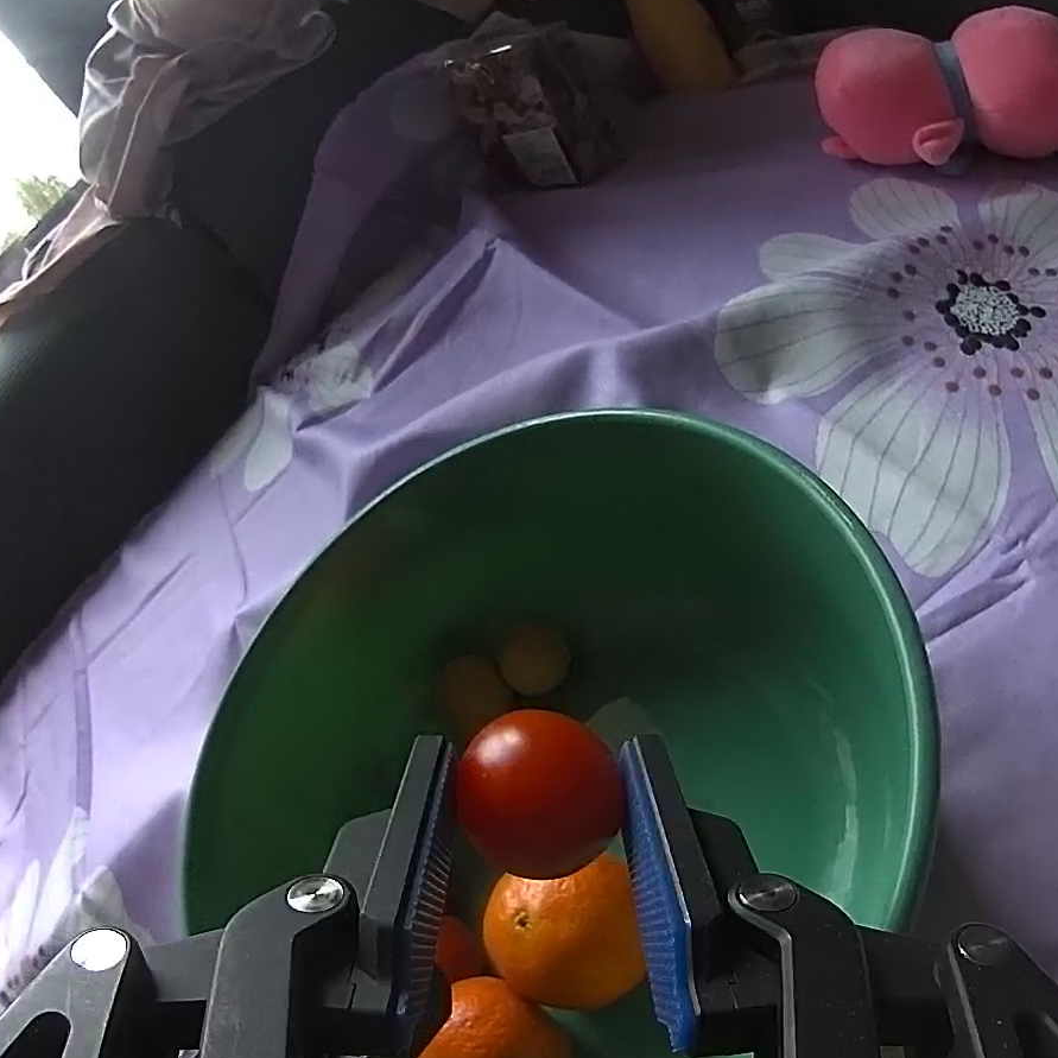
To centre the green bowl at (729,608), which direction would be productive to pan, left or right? right
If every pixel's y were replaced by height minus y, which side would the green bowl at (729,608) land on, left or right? right
